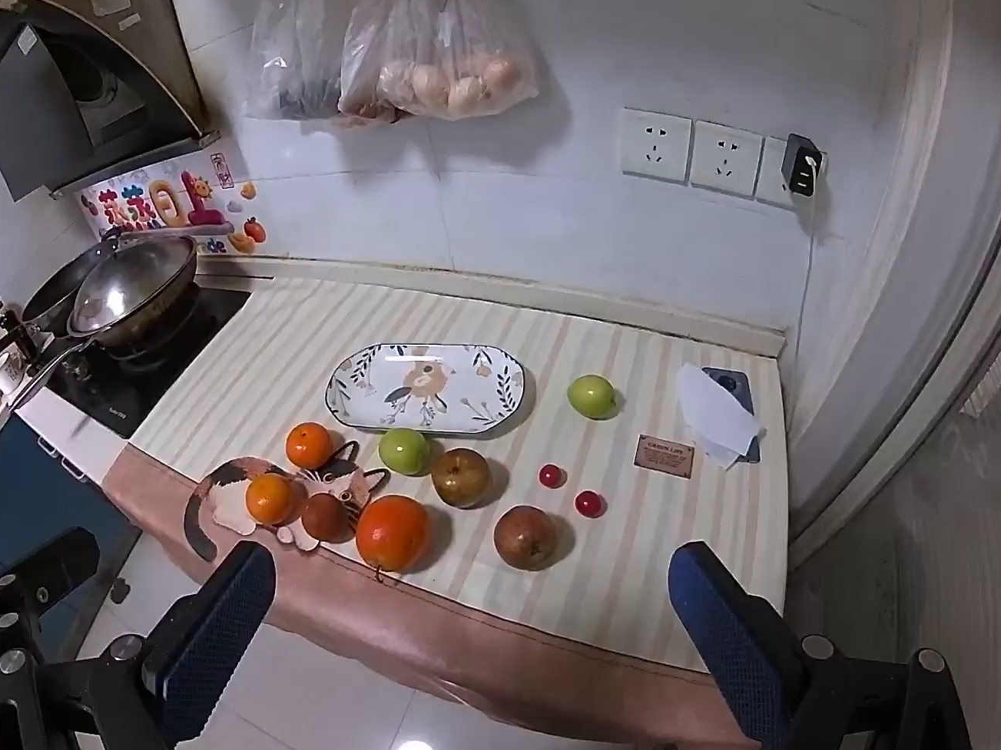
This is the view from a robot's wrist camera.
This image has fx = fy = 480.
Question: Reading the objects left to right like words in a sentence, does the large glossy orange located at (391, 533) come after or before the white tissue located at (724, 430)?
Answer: Before

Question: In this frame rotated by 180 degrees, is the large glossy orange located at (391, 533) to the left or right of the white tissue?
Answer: Right

